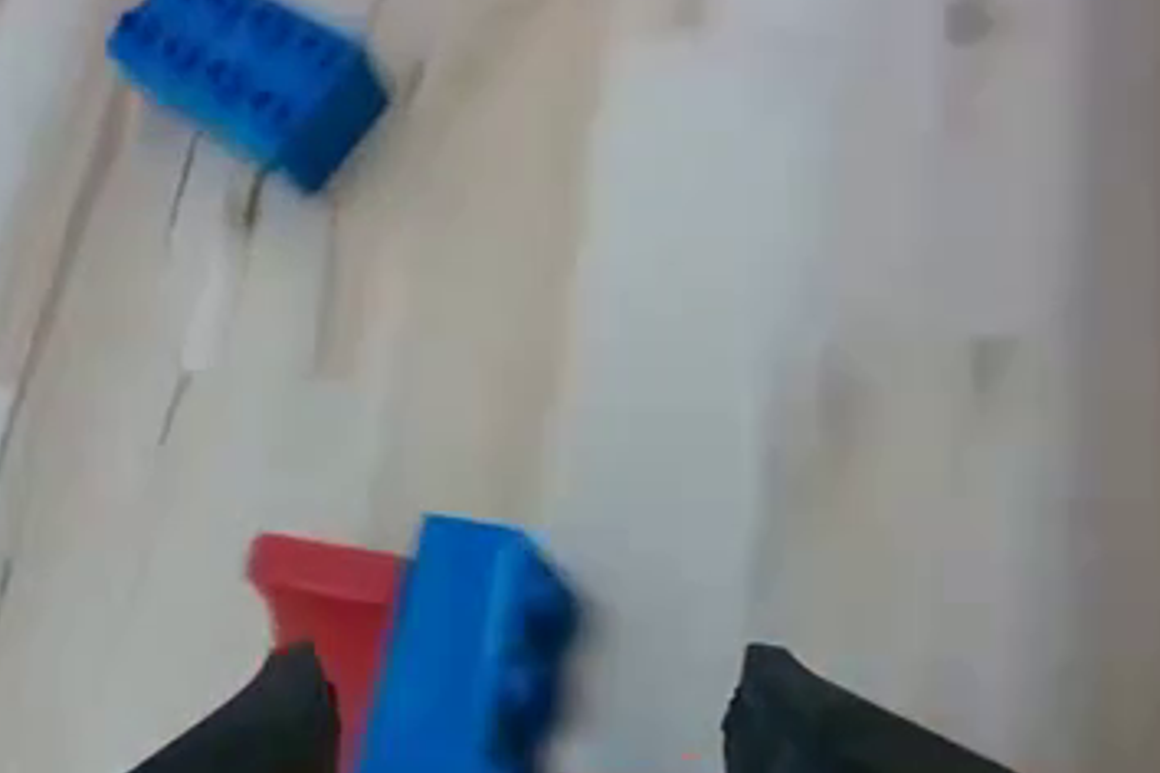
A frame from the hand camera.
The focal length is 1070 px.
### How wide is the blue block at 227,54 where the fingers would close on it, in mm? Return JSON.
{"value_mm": 33}

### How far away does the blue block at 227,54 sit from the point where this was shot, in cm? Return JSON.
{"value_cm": 24.4}

